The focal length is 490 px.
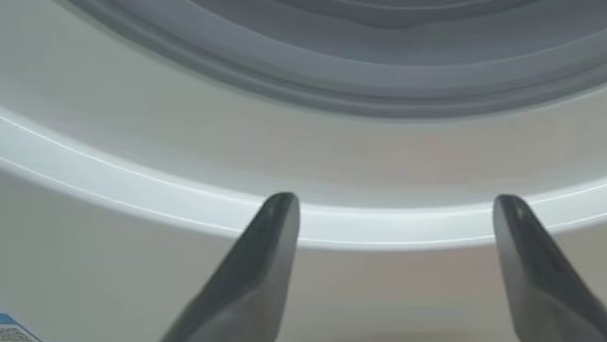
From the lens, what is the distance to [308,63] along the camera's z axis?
0.190 m

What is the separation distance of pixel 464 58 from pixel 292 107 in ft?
0.245

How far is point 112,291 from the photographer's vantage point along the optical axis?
0.319 meters

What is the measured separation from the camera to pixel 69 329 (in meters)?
0.377

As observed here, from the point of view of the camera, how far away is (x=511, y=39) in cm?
17.3

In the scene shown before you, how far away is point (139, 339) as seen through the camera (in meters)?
0.381

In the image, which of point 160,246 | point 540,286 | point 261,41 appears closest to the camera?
point 540,286

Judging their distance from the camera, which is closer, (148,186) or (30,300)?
(148,186)

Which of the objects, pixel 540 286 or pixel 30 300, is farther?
pixel 30 300

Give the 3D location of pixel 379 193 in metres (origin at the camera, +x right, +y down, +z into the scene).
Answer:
(0.038, 0.012, 0.247)

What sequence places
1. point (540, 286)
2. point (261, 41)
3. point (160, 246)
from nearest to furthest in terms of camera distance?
point (540, 286) < point (261, 41) < point (160, 246)

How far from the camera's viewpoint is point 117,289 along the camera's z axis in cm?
31.6

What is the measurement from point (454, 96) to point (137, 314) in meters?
0.255

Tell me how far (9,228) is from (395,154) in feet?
0.620

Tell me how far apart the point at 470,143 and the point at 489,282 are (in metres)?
0.100

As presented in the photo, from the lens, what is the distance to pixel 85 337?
38.7 centimetres

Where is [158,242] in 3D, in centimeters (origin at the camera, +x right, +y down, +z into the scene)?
(-7.0, 3.5, 26.4)

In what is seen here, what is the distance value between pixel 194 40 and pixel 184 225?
97 mm

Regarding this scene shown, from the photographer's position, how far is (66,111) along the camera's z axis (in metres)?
0.223

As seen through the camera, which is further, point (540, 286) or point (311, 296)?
point (311, 296)

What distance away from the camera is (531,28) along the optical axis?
171 mm

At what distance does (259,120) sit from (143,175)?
0.202 feet

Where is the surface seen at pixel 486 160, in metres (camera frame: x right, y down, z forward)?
(0.087, -0.004, 0.223)
